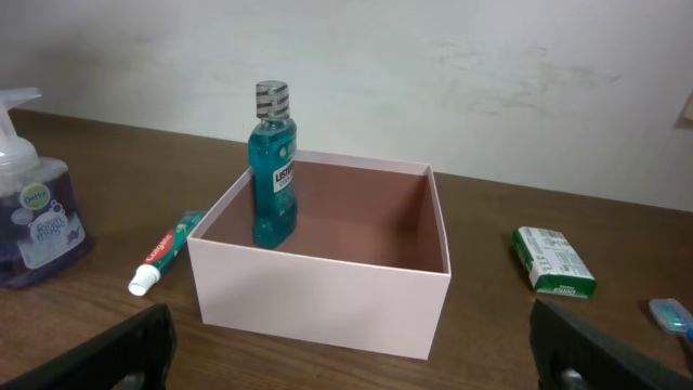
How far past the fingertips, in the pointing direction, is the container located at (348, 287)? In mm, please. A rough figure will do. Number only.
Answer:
130
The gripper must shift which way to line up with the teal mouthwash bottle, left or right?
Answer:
left
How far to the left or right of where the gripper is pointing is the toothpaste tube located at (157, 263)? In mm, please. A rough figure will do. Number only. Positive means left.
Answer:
181
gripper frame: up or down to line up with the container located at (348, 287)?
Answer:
down
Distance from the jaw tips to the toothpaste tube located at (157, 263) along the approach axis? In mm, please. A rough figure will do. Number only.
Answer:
206
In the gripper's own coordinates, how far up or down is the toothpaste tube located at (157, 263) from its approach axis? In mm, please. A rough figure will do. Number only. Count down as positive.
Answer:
131
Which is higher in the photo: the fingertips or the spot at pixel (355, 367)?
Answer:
The fingertips.
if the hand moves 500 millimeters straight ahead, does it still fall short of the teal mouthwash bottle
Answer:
No.
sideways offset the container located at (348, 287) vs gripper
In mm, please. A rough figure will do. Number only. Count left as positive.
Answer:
-3
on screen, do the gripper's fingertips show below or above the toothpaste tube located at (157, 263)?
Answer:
Below.
